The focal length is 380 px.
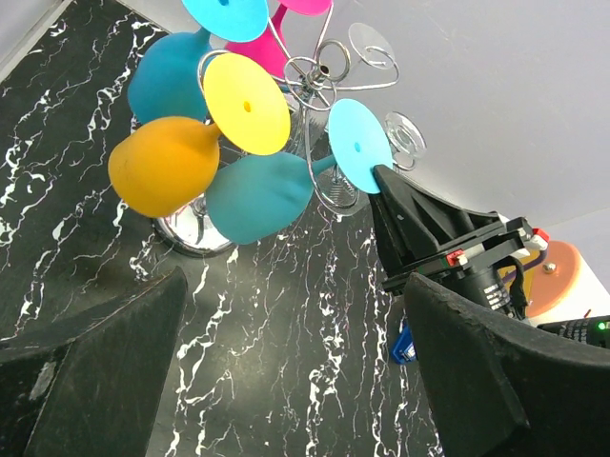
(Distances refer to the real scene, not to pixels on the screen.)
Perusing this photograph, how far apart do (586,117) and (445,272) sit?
678mm

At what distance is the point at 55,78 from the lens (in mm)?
538

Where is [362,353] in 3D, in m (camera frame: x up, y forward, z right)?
(-0.219, 0.665, 0.115)

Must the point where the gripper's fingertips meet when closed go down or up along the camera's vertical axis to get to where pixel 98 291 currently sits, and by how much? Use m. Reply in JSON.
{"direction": "down", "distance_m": 0.059}

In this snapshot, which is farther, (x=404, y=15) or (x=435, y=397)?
(x=404, y=15)

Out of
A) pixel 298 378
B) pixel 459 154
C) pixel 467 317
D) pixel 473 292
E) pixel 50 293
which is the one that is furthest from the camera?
pixel 459 154

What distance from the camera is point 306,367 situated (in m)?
0.598

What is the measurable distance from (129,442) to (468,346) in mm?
94

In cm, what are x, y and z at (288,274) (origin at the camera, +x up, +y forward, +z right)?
(-7.4, 63.8, -1.7)

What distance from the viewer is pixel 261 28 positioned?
0.289 metres

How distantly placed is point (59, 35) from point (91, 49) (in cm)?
4.3

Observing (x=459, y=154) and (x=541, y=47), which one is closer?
(x=541, y=47)

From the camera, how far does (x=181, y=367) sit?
0.500 m

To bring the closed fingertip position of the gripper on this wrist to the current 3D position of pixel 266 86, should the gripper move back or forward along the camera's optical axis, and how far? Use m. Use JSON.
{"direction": "forward", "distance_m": 0.126}

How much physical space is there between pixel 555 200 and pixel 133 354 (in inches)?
41.71

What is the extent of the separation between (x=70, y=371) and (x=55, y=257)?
1.530 feet

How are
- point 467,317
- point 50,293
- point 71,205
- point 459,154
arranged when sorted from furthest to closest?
1. point 459,154
2. point 71,205
3. point 50,293
4. point 467,317

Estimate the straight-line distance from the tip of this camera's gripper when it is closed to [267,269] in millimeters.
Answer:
474

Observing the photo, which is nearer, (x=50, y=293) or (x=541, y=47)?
(x=50, y=293)

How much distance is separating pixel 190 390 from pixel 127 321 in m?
0.449

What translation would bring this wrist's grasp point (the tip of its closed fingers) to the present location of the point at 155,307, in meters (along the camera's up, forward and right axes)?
(-0.006, -0.030, -0.044)

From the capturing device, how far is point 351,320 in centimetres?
67.7

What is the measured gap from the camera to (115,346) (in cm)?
9.3

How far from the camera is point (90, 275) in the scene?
0.477m

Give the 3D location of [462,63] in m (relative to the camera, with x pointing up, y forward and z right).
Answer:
(0.301, 0.662, 0.295)

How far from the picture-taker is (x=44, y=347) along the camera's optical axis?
73 mm

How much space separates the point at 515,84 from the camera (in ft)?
2.215
